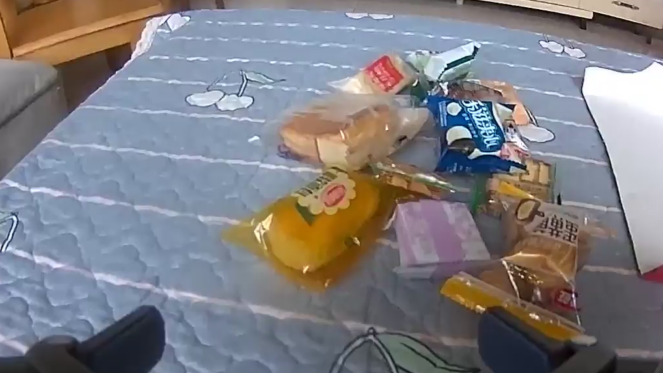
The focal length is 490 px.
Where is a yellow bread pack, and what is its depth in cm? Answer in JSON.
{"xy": [313, 233], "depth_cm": 27.1}
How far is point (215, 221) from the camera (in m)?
0.299
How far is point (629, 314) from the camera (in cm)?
23.7
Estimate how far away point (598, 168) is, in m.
0.353
